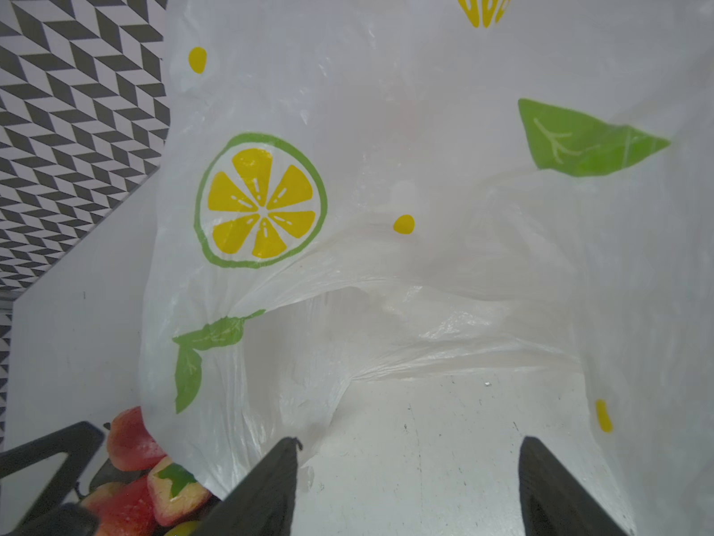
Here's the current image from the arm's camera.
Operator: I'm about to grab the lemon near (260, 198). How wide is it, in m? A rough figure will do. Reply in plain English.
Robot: The real-world width of the lemon near (260, 198) is close to 0.06 metres.
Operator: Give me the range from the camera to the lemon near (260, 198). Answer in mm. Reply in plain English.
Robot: The distance from the camera to the lemon near (260, 198) is 148 millimetres.
